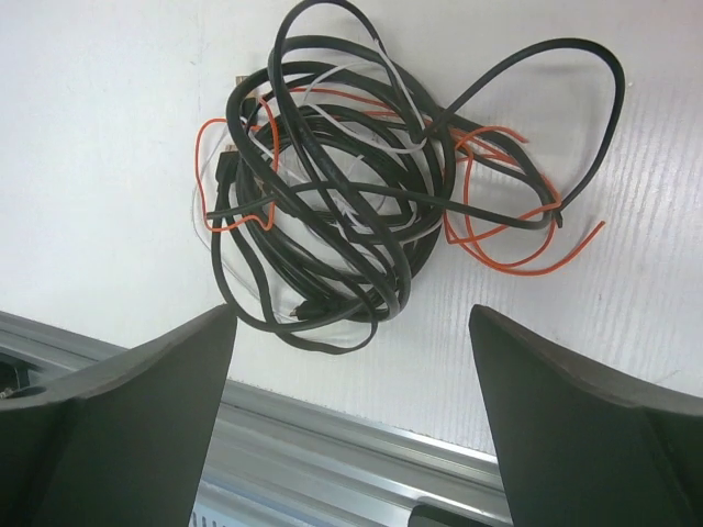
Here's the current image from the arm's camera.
The surface at 297,338 lies at a distance from the surface at 225,262 of about 7.5 cm.
The distance from the camera to the surface at 297,338 is 29.0 cm.
The surface at 226,221 has a depth from the camera of 28.4 cm.
